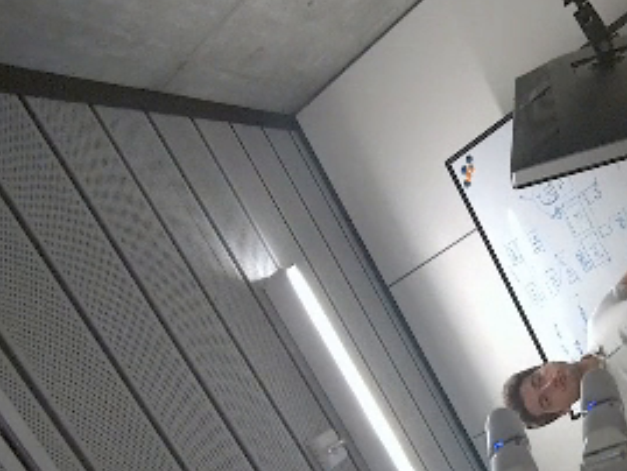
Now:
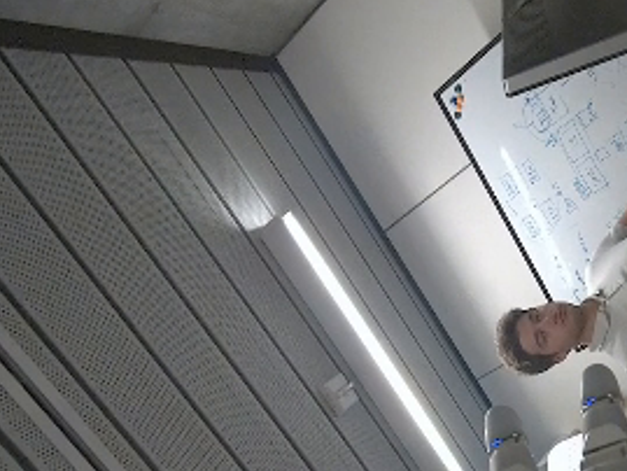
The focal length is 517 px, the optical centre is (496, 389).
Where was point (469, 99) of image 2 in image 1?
[479, 169]
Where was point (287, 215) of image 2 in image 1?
[292, 268]
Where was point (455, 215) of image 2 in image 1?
[459, 277]
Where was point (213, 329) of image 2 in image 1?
[205, 379]
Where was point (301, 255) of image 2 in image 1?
[302, 307]
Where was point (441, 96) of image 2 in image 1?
[452, 165]
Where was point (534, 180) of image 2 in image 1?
[539, 250]
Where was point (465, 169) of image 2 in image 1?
[470, 233]
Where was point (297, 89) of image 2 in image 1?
[313, 148]
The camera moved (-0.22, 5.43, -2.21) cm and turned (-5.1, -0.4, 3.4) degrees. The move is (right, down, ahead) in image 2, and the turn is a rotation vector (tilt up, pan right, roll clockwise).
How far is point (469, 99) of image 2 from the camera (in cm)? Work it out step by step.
Same point in image 1: (479, 169)
Lens distortion: small, but non-square pixels can throw off triangulation
Depth by eye ≈ 200.8 cm
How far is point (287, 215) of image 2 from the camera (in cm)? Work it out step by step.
Same point in image 1: (292, 268)
Lens distortion: small, but non-square pixels can throw off triangulation
Depth by eye ≈ 185.2 cm
